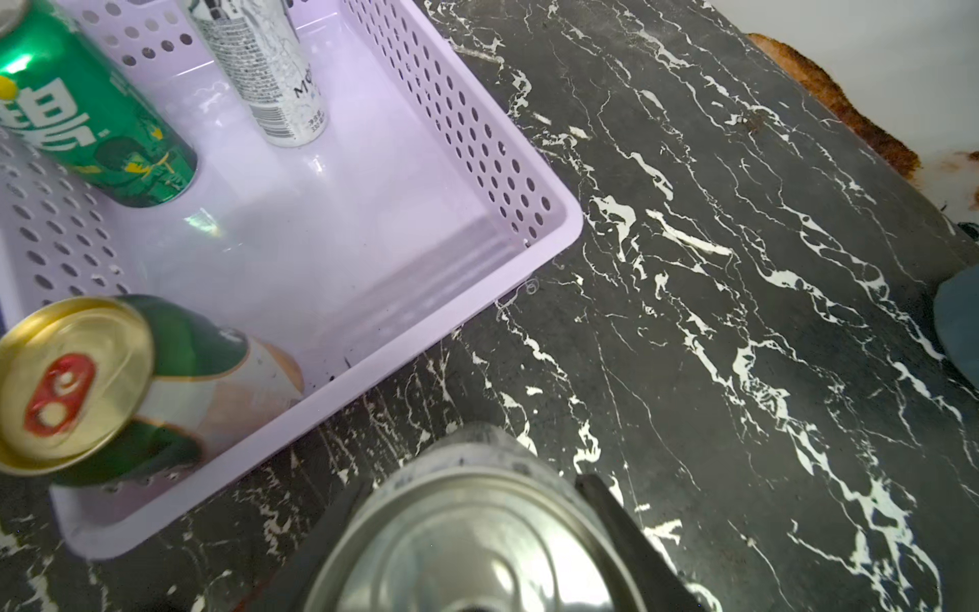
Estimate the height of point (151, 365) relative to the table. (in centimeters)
11.5 cm
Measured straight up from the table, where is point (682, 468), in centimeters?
0.0 cm
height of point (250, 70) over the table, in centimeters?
6.5 cm
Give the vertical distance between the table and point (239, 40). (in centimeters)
8.4 cm
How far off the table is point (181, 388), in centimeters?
10.4 cm
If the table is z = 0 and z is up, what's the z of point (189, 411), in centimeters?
9.8 cm
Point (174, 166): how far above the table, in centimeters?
2.0 cm
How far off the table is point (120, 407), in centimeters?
11.5 cm
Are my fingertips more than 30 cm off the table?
No
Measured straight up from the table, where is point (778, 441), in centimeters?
0.0 cm
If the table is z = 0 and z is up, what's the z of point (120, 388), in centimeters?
11.5 cm
